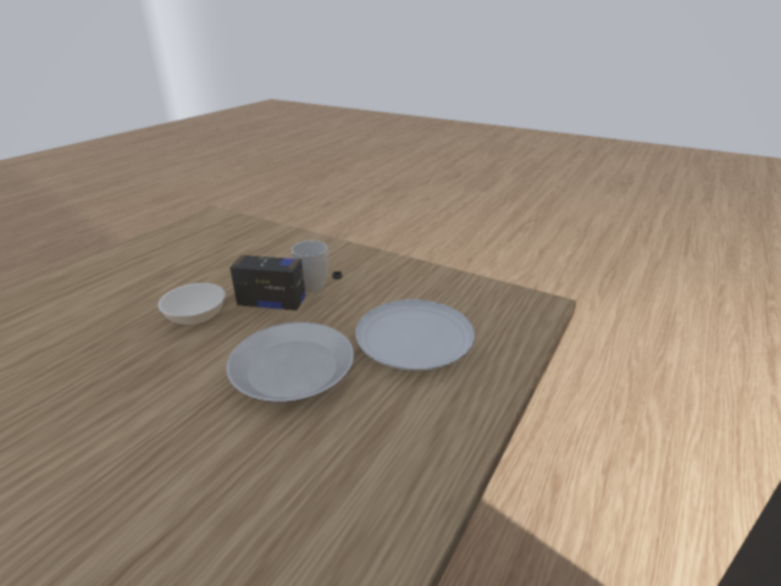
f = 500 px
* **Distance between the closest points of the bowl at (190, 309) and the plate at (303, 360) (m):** 0.084
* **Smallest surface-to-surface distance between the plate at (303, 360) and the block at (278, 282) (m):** 0.063
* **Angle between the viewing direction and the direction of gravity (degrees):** 59
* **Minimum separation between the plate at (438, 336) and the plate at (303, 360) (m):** 0.014
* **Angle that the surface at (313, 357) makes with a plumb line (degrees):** 90
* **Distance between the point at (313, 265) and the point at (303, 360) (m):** 0.181
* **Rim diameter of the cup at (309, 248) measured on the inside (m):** 0.054
